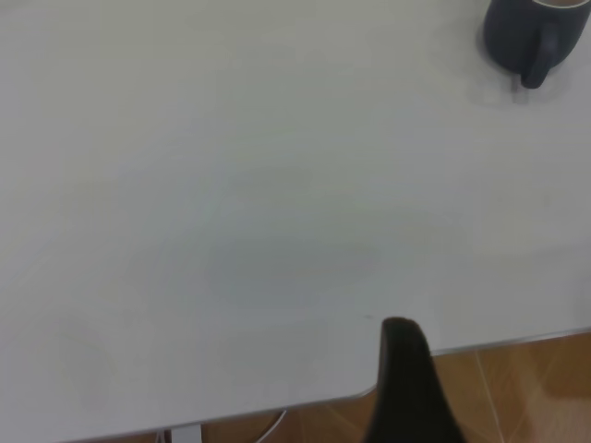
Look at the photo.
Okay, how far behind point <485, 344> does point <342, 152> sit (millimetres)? 82
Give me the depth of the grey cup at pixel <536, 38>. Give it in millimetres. 517
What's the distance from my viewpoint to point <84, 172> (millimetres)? 524
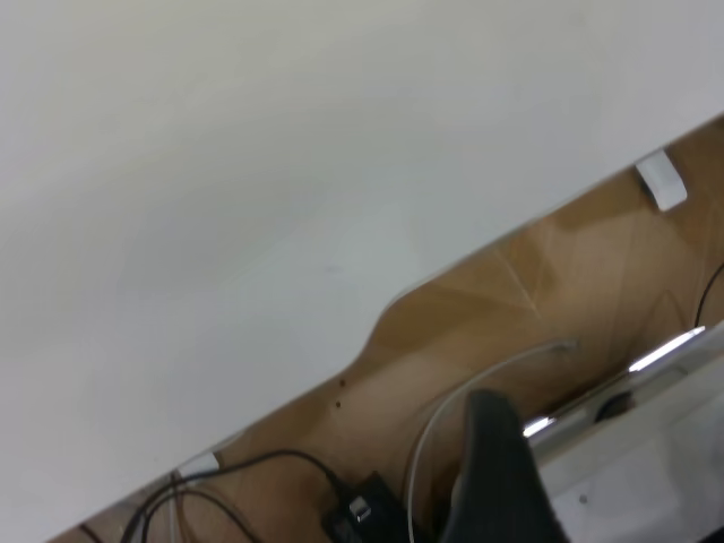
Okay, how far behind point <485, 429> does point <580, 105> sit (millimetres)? 350
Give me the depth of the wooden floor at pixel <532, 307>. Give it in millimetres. 1228
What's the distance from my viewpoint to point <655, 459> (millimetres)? 651
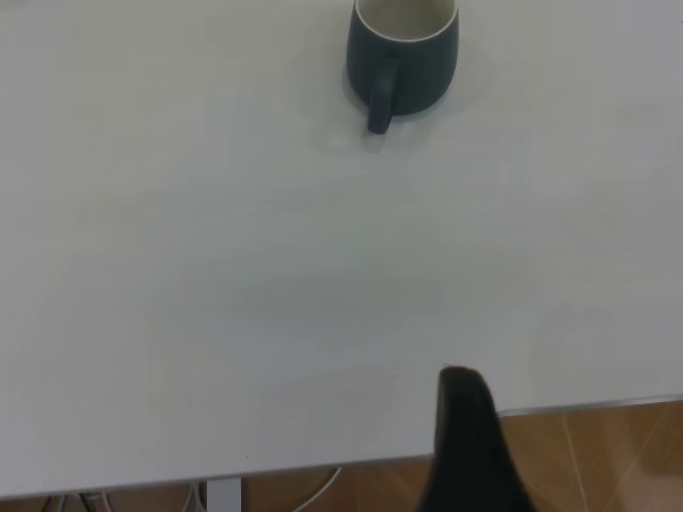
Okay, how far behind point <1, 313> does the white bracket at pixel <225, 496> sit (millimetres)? 642
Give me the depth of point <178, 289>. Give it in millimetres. 486
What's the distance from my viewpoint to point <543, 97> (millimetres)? 564
